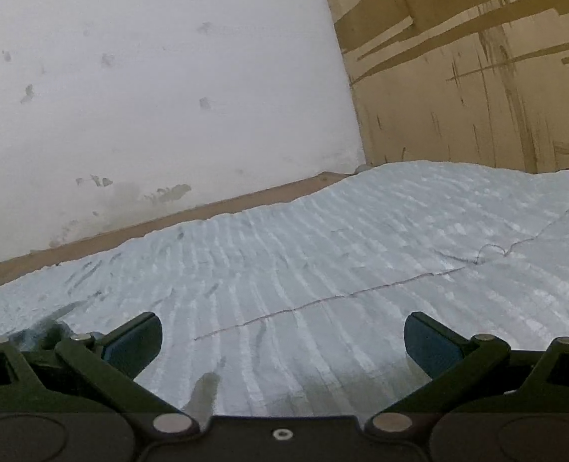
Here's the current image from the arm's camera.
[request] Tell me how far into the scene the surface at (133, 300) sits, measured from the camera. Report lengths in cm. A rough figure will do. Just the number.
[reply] 38
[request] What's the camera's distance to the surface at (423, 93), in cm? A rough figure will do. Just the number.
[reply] 95
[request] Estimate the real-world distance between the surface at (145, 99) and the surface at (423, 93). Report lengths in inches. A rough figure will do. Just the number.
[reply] 42
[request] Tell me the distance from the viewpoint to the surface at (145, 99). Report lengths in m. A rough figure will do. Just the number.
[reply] 1.41
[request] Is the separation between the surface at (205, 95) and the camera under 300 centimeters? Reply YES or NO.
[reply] YES.
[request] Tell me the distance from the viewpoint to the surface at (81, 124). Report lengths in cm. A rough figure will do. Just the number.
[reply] 138
